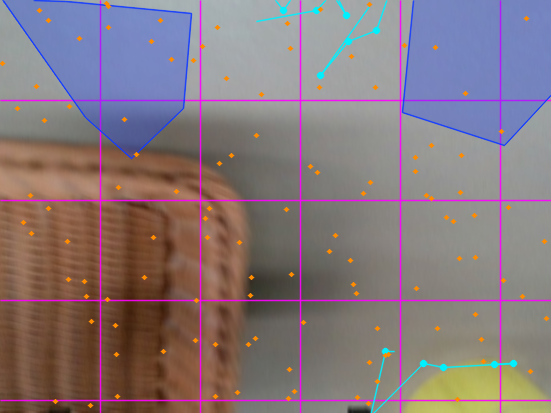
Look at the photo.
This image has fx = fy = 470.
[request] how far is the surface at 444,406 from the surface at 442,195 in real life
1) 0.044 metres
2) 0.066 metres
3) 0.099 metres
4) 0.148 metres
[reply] 4
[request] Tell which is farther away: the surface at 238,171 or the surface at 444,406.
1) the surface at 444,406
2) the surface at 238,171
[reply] 1
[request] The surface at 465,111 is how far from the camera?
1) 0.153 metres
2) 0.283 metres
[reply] 2
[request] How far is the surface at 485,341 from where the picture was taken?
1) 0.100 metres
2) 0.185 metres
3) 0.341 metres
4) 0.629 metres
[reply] 3
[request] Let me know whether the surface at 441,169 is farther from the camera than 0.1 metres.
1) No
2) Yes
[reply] 2
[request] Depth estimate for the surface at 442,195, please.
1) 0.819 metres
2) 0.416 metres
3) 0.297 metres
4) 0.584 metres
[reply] 3
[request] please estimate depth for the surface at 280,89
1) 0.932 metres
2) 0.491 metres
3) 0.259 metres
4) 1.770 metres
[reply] 3
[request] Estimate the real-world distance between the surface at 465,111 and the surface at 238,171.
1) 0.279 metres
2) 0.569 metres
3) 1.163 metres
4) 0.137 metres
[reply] 4
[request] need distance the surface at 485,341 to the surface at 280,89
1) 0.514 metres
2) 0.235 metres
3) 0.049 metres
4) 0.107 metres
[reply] 2
